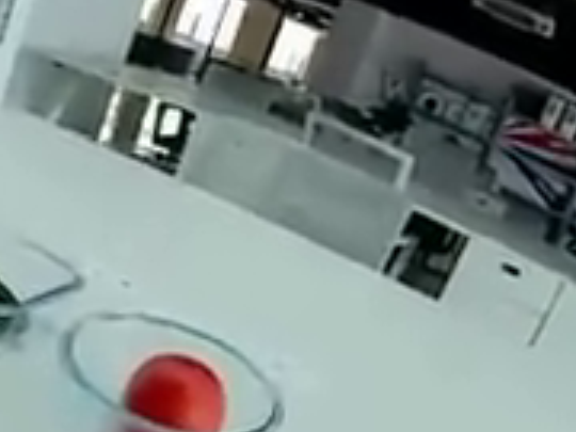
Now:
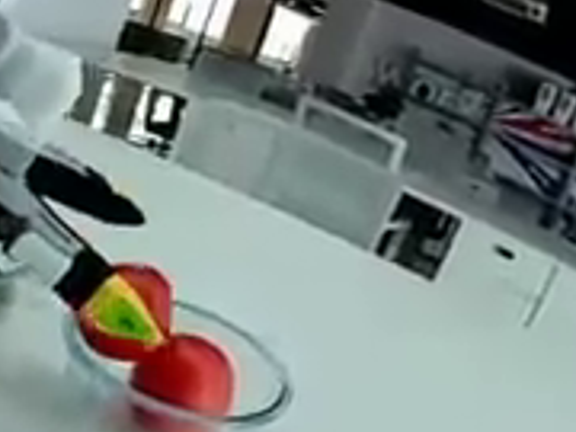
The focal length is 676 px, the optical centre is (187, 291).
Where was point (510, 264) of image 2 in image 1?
[516, 280]
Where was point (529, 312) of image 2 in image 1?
[534, 329]
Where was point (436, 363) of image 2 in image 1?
[443, 386]
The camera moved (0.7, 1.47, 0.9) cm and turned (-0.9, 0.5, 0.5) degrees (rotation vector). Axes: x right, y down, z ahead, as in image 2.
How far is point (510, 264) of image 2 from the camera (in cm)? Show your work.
In image 1: (516, 280)
Lens distortion: too large to triangulate
Depth ≈ 223.3 cm
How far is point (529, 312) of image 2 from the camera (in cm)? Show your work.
In image 1: (534, 329)
Lens distortion: too large to triangulate
Depth ≈ 223.5 cm
